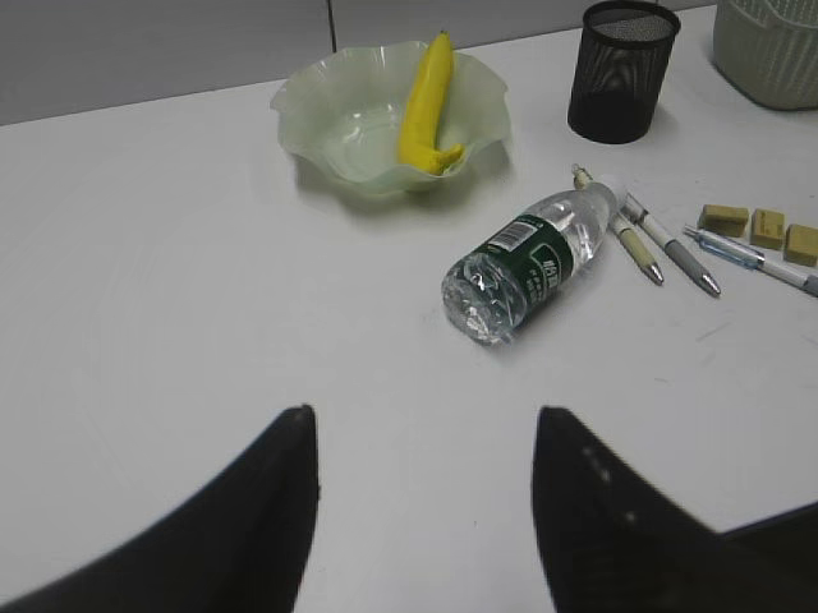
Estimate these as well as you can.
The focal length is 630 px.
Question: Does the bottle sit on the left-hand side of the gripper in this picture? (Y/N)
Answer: N.

